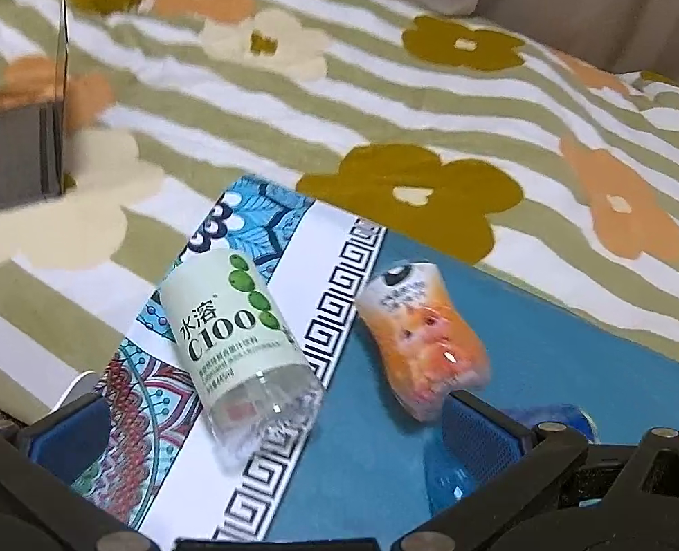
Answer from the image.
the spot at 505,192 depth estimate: 68.9 cm
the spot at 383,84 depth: 88.8 cm
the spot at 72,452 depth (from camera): 10.6 cm
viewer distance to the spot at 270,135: 74.2 cm
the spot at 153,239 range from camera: 57.4 cm
